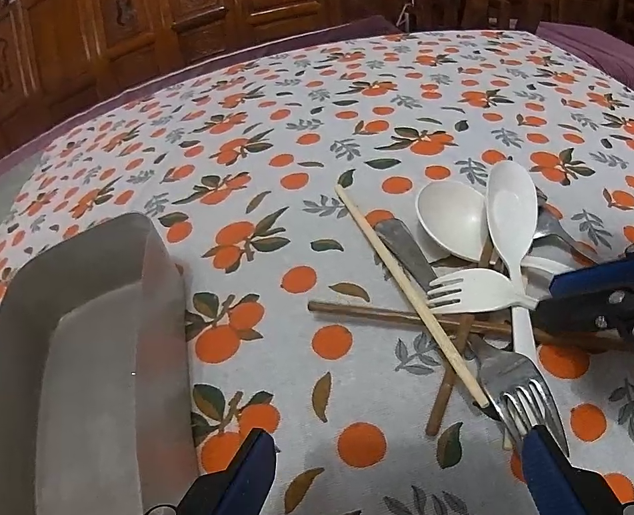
Report the depth value at pixel [105, 259]. Answer: 0.250 m
How far does the grey metal tray located at [79, 340] sit from the pale chopstick located at [410, 293]? Answer: 0.217 m
What's the depth of pixel [405, 482] in this frame? Answer: 0.149 m
Which of the grey metal tray located at [79, 340] and the metal fork located at [523, 397] is at the greater distance from the camera? Answer: the grey metal tray
For my depth test, please say which of pixel [630, 164] and pixel [241, 365] is the farther object. Answer: pixel [630, 164]
Can you tell how far the pale chopstick located at [410, 293] is from the camera? Answer: 0.213 m
